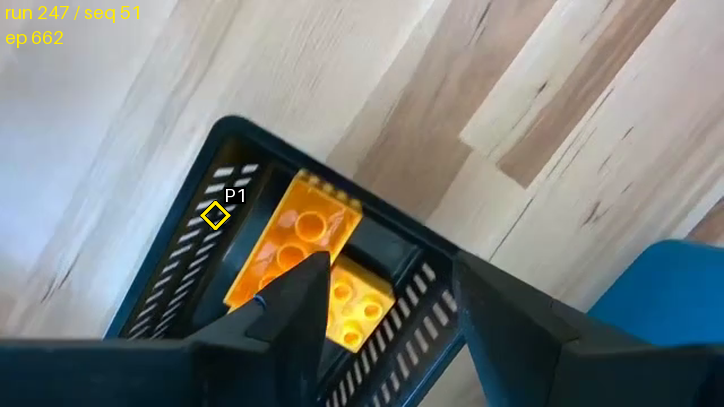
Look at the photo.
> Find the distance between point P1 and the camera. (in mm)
The depth at point P1 is 148 mm.
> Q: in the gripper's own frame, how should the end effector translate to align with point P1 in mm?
Depth aside, aligning with point P1 needs a move of 71 mm left and 2 mm up.
